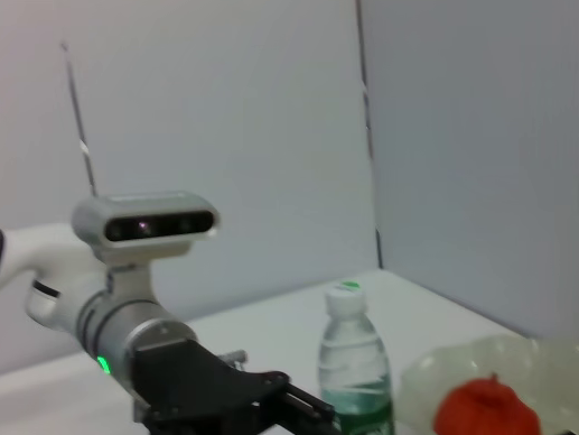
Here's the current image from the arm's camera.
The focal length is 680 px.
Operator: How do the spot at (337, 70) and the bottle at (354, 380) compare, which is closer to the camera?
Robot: the bottle at (354, 380)
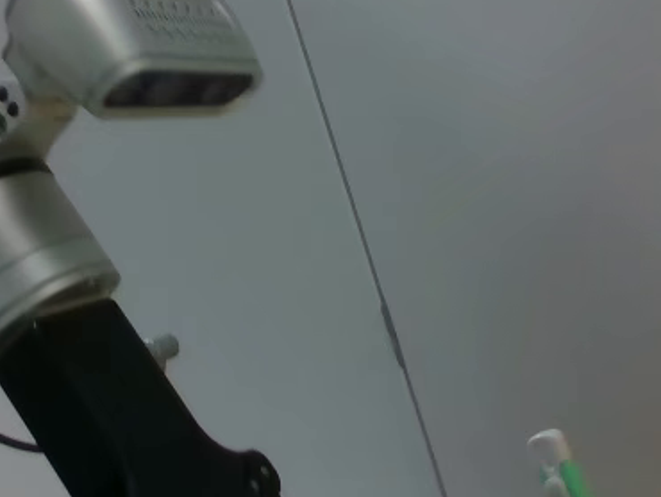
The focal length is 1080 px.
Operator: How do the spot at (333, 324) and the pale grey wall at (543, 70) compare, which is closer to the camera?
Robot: the pale grey wall at (543, 70)
